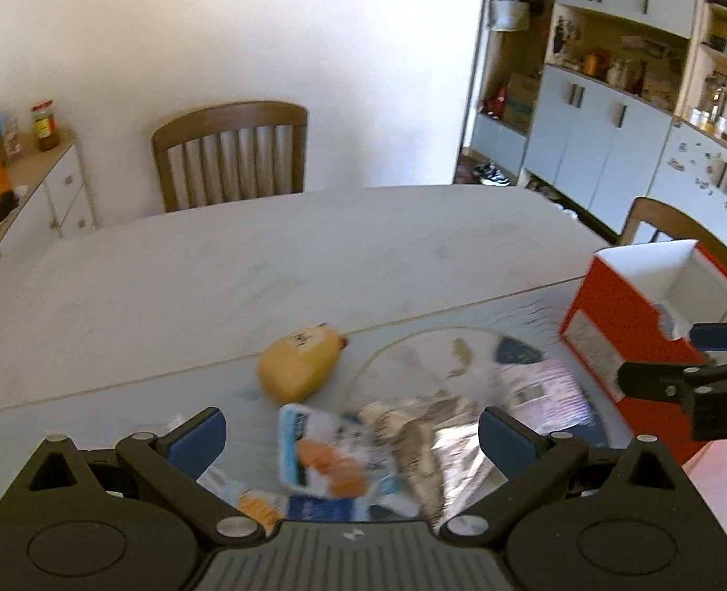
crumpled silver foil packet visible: 1
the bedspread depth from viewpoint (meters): can't see any bedspread
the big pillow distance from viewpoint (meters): not in frame
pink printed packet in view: 1
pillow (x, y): not in frame
